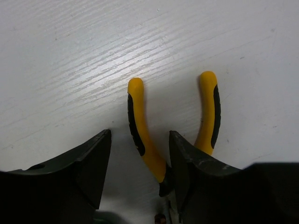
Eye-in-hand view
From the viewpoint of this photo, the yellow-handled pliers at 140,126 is 14 centimeters away.
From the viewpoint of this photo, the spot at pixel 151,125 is 15 centimeters away.
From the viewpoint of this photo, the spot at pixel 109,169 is 15 centimeters away.
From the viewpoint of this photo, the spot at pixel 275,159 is 16 centimeters away.
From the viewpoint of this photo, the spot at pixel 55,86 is 14 centimeters away.
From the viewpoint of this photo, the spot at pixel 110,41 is 14 centimeters away.
